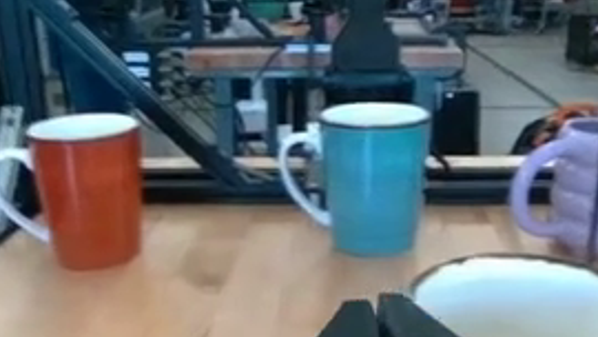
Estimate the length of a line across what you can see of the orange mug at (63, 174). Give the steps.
True span ≈ 12.9 cm
Edges: (63, 116), (63, 267)
Span in the image = 267 − 116 = 151 px
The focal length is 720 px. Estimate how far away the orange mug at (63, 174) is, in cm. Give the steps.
Distance from the camera = focal length × true span / span in the image = 720 × 12.9 / 151 = 61.5 cm
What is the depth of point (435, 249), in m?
0.641
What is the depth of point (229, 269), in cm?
61.0
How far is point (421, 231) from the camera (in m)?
0.682
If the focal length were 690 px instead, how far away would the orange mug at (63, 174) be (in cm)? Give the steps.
Distance from the camera = focal length × true span / span in the image = 690 × 12.9 / 151 = 58.9 cm
